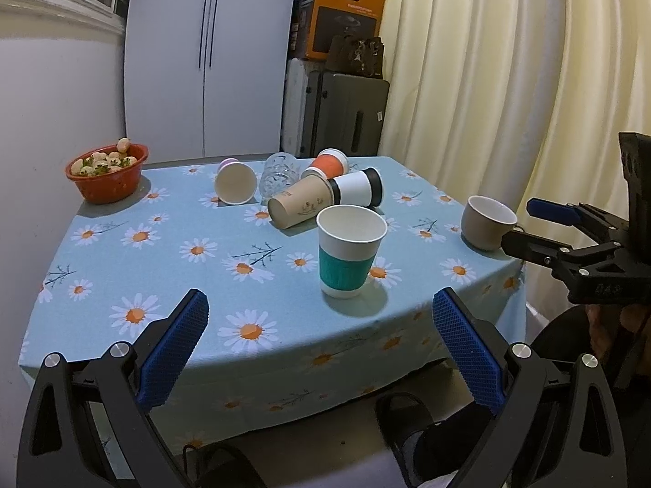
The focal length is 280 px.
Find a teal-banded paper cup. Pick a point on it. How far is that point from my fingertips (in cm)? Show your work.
Where the fingertips would meet: at (321, 286), depth ≈ 13.1 cm
Teal-banded paper cup: at (352, 232), depth ≈ 32.7 cm
Ahead = object depth - fingertip depth = 32.7 - 13.1 = 19.6 cm
Right of the fingertips ≈ 3.6 cm
Down from the fingertips ≈ -1.3 cm
Total distance = √(ahead² + right² + down²) = √(19.6² + 3.6² + (-1.3)²) = 20.0 cm
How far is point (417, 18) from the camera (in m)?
1.090
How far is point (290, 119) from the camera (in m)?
1.694
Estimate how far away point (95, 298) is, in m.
0.245
